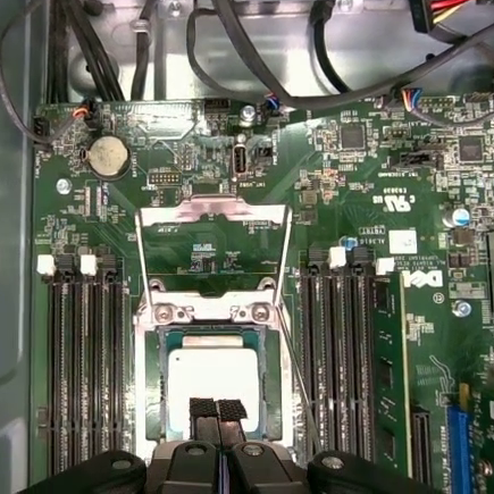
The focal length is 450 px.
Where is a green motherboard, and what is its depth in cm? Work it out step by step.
Pixel: (311, 244)
Endpoints: (33, 295), (491, 295)
Span in the image = 491 - 33 = 458 px
Physical span: about 22.4 cm
Distance from the camera = focal length * physical span / span in the image = 450 * 22.4 / 458 = 22.0 cm
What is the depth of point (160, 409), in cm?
21.7
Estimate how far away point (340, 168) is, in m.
0.225
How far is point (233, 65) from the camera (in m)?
0.247
